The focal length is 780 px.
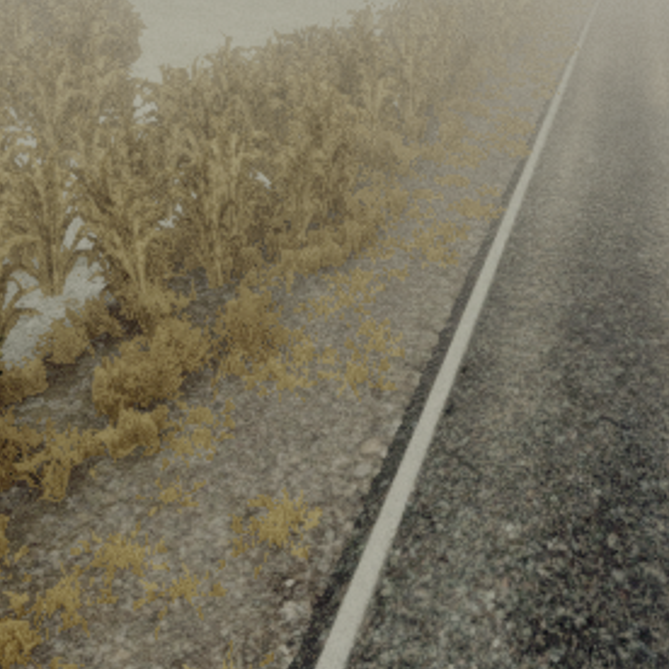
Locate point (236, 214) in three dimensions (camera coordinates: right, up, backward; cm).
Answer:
(-116, 156, -1010)

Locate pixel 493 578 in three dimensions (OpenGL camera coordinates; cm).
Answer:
(115, -168, -561)

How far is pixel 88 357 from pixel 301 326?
2080 mm

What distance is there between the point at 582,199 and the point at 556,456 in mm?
6389

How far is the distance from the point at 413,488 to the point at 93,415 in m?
2.94

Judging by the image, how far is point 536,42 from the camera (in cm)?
2451

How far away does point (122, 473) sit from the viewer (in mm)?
6877

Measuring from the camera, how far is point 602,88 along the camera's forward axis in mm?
18546

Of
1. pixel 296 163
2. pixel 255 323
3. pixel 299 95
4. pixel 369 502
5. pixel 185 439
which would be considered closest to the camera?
pixel 369 502

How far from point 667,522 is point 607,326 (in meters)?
3.00

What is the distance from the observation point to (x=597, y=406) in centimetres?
721

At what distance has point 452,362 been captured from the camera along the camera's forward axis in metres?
7.95

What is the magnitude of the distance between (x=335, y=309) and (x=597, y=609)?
15.4 ft

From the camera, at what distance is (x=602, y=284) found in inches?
366

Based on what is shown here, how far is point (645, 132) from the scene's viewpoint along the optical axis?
1518 cm

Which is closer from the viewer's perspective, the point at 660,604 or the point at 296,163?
the point at 660,604

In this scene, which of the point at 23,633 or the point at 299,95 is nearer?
the point at 23,633

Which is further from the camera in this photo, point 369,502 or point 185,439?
point 185,439

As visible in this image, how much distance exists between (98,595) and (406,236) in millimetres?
6373

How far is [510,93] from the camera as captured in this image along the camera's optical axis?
1831cm

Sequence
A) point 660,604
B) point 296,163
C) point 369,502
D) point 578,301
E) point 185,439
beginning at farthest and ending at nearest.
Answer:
point 296,163, point 578,301, point 185,439, point 369,502, point 660,604

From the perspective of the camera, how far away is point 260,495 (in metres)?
6.46

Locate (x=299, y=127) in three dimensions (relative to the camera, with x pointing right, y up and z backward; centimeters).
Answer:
(-43, 280, -1038)
